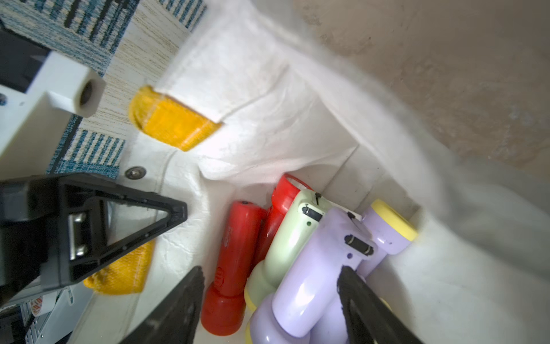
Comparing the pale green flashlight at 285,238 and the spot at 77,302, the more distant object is the spot at 77,302.
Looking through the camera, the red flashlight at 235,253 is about 19.7 centimetres away.
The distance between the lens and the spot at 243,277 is 19.9 centimetres.
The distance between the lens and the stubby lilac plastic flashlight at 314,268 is 13.0 centimetres.
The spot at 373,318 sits 6.7 centimetres from the camera.
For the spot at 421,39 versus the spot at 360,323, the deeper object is the spot at 421,39.
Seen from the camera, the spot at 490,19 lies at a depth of 19.8 centimetres.
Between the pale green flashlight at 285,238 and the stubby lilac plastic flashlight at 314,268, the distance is 4.5 centimetres.
